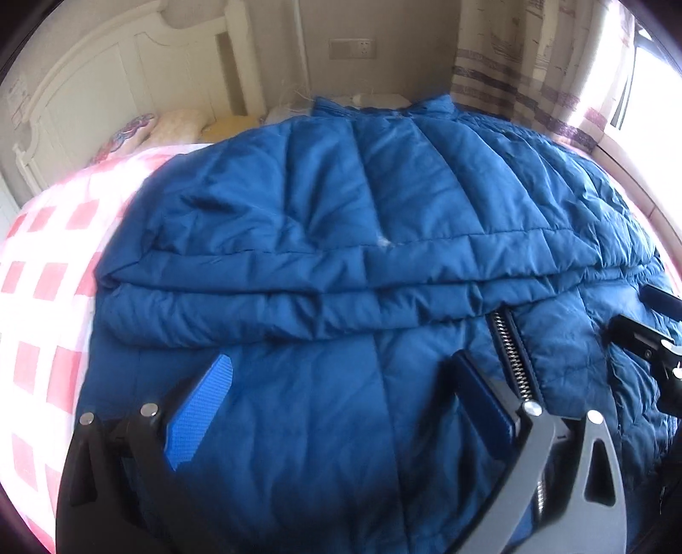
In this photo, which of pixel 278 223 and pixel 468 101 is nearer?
pixel 278 223

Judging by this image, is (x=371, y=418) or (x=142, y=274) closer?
(x=371, y=418)

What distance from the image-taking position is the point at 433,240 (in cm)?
11.4

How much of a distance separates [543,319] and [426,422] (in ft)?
0.27

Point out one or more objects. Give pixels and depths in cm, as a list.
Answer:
- zipper (511,353): 10.2 cm
- large blue puffer jacket (362,222): 12.3 cm

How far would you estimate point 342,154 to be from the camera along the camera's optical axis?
156mm

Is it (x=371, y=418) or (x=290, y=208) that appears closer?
(x=371, y=418)

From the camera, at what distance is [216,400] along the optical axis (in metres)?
0.09

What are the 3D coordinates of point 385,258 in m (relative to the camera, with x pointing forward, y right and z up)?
(0.113, 0.019, 0.009)

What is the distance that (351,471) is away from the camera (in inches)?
3.15

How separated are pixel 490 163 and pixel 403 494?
18.3 centimetres

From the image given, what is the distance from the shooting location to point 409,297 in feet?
0.36

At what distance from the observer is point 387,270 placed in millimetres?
111

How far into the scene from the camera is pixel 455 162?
141mm

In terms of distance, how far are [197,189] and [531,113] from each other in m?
0.69

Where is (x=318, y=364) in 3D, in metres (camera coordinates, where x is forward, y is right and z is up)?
(0.109, -0.009, -0.036)

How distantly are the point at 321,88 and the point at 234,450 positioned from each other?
1.06 meters

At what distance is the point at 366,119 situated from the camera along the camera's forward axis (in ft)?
0.60
